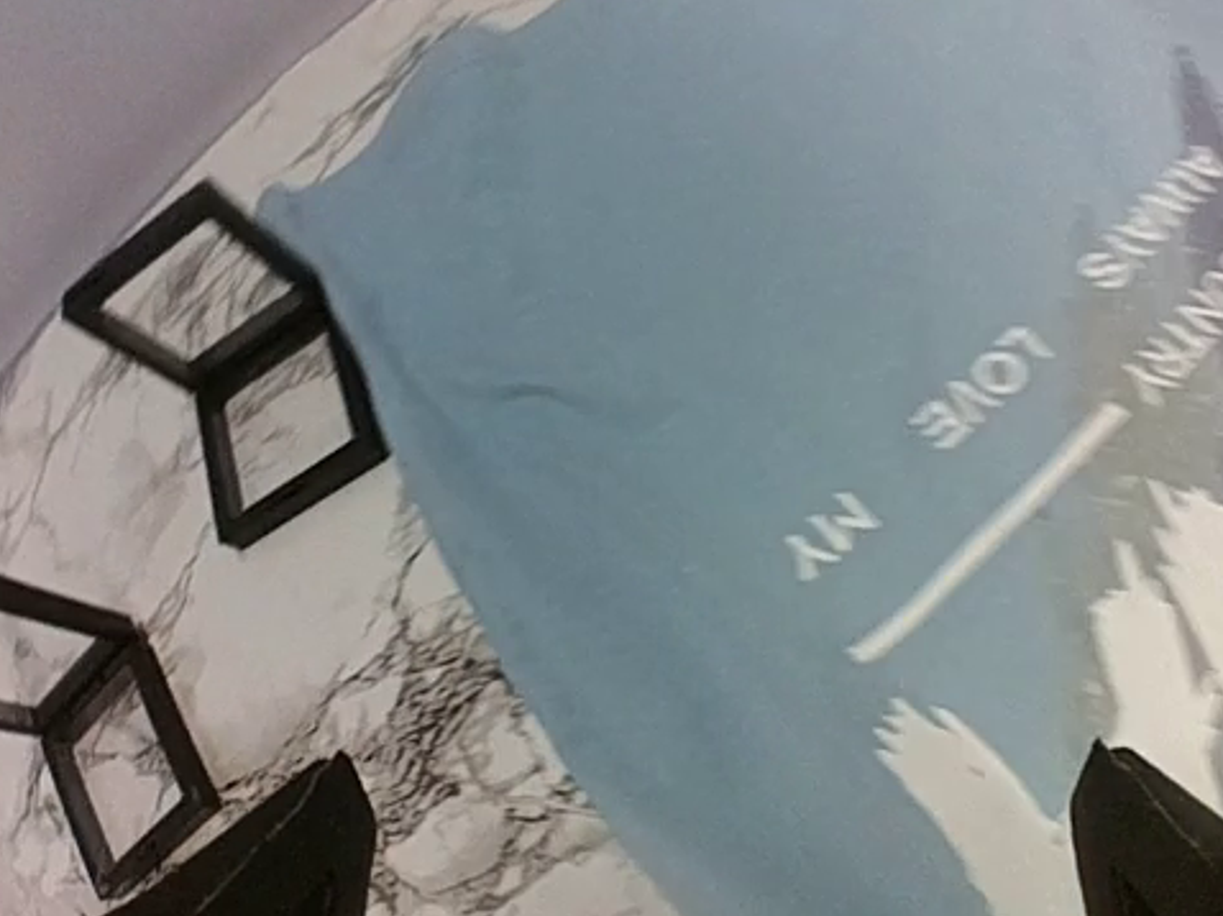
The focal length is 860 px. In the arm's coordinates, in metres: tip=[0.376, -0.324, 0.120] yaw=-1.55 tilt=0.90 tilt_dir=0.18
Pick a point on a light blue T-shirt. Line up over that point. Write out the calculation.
Light blue T-shirt: pixel (935, 339)
Where the gripper would land: (814, 787)
Offset right in the picture ≈ 0.039 m
Offset up in the picture ≈ 0.117 m
Picture right, in the arm's axes = (cos(yaw), sin(yaw)) = (cos(-1.55), sin(-1.55)) = (0.021, -1.000)
Picture up, in the arm's axes = (-sin(yaw), cos(yaw)) = (1.000, 0.021)
Move = offset right · picture right + offset up · picture up = 0.039 · (0.021, -1.000) + 0.117 · (1.000, 0.021) = (0.118, -0.037) m
New position = tip + move = (0.376, -0.324) + (0.118, -0.037) = (0.494, -0.361) m
Distance to move = √(0.118² + (-0.037)²) = 0.124 m
Lined up before the move (within 0.02 m)? 0.124 ≥ 0.02, so no
